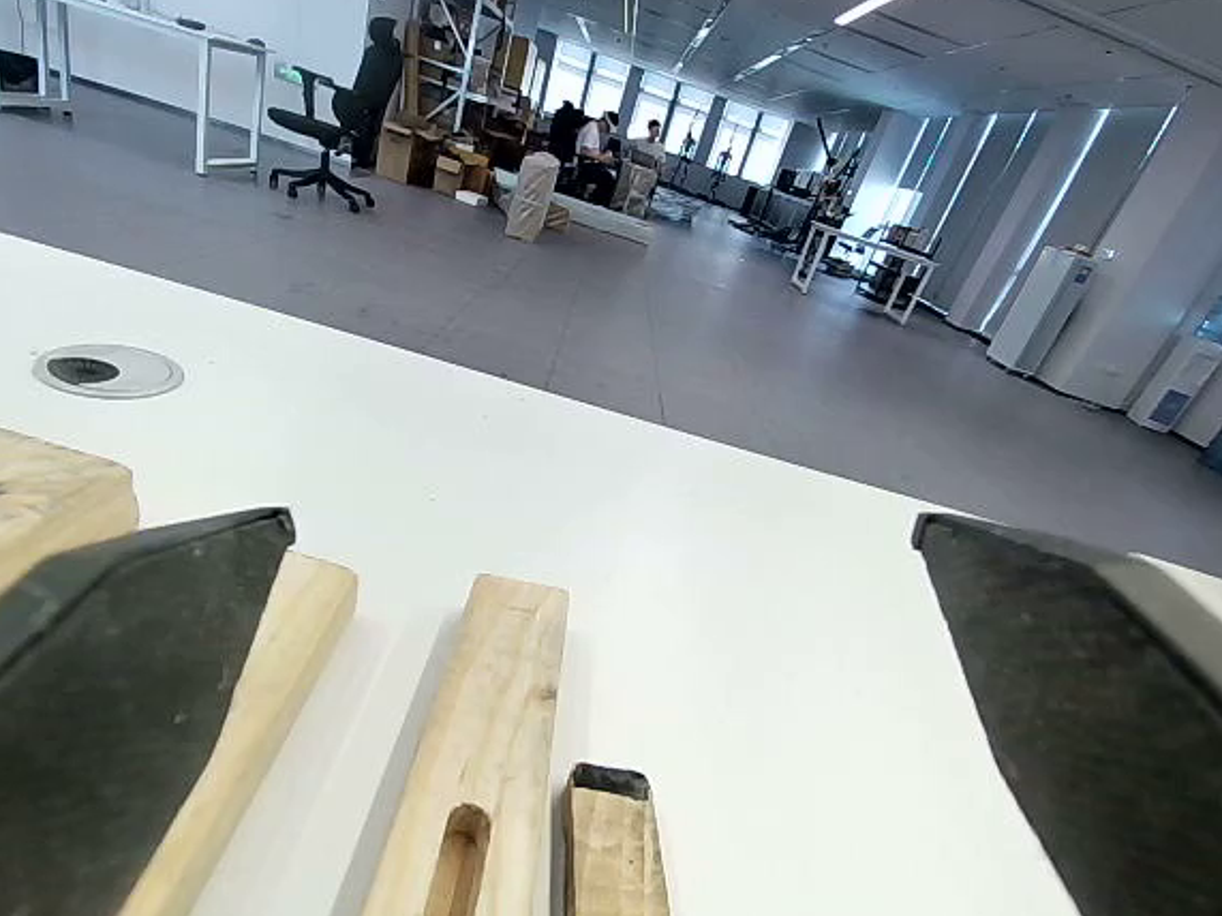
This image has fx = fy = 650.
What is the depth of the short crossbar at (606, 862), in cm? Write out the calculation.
Physical size: about 2.6 cm
Opposite edges: (562, 863), (663, 861)
Apparent size = sqrt((663 - 562)^2 + (863 - 861)^2) = 101 px
Distance from the camera = focal length * physical size / apparent size = 650 * 2.6 / 101 = 16.7 cm
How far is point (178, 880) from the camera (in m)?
0.129
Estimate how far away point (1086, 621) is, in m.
0.063
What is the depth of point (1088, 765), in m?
0.062
